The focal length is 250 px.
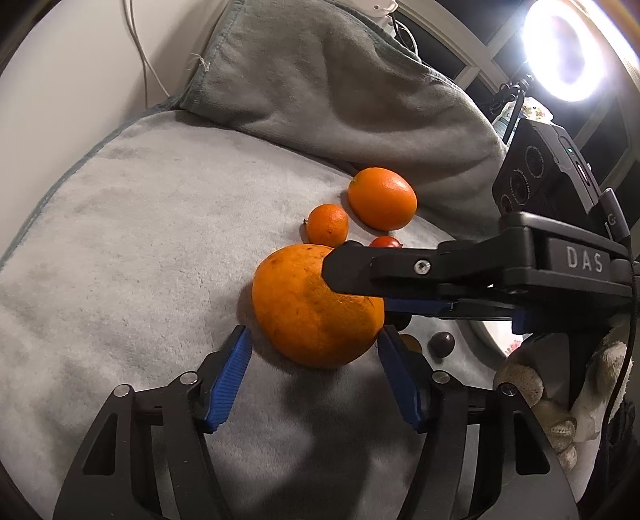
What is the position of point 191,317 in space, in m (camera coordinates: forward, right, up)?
(0.115, -0.064, -0.027)

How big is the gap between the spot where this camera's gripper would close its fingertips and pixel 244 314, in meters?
0.040

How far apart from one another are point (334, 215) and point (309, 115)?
5.97 inches

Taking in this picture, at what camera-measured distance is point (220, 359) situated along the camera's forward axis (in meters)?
0.086

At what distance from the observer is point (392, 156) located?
281 mm

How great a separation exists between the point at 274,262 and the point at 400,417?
0.131 metres

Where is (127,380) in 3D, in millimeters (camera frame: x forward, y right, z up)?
(78, -85, -52)

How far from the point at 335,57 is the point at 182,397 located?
0.324 metres

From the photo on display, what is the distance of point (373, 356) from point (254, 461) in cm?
10.5

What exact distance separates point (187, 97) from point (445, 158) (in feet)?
1.060

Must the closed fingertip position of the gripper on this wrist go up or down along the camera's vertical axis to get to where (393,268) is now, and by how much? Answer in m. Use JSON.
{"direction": "up", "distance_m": 0.034}

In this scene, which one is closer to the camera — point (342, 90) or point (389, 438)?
point (389, 438)

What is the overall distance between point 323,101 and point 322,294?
0.250 metres

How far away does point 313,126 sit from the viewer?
0.843 feet

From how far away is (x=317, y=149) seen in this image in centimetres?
27.4

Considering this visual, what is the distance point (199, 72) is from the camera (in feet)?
0.542

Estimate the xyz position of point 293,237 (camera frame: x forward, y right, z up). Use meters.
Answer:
(0.192, -0.017, 0.023)

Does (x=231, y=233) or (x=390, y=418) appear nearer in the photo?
(x=390, y=418)

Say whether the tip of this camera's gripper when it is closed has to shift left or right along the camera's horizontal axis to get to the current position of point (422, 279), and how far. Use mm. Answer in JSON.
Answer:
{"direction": "right", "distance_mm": 35}

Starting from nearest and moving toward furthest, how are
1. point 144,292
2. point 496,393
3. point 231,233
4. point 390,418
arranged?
point 496,393
point 144,292
point 390,418
point 231,233

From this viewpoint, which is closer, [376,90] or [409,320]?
[409,320]

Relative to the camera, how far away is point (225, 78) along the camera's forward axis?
187mm

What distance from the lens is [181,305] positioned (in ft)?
0.379

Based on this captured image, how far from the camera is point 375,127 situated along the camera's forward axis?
26.7 cm

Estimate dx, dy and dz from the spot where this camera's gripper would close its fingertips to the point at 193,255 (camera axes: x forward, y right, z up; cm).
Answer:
(0.6, -7.4, 4.1)

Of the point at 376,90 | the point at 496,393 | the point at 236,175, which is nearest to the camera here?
the point at 496,393

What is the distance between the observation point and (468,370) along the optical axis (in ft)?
0.660
